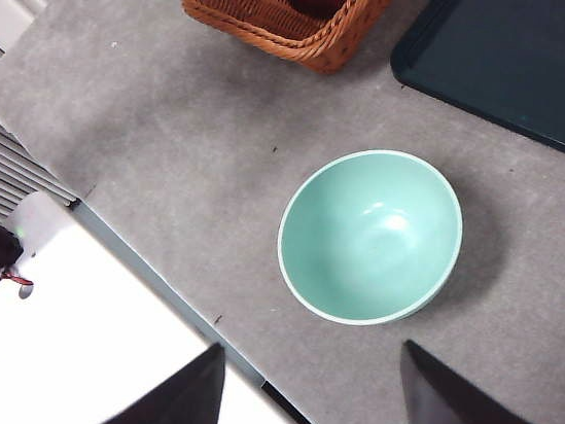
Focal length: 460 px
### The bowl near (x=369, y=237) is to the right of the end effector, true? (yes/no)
Yes

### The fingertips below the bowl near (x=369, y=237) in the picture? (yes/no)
Yes

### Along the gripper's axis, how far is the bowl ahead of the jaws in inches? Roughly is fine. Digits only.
9

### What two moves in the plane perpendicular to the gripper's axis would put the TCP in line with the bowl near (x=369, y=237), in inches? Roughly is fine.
2 to the right, 2 down

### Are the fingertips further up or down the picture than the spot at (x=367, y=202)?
Down

